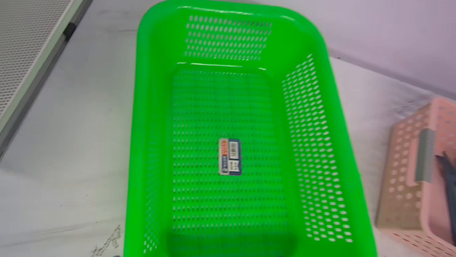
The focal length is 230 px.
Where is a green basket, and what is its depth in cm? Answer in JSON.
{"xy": [235, 73], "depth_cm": 41.0}
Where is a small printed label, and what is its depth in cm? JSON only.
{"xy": [228, 145], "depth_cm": 36.4}
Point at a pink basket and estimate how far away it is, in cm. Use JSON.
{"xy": [413, 215], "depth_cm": 30.2}
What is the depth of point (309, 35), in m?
0.339
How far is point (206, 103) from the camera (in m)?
0.383
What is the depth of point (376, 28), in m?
0.421
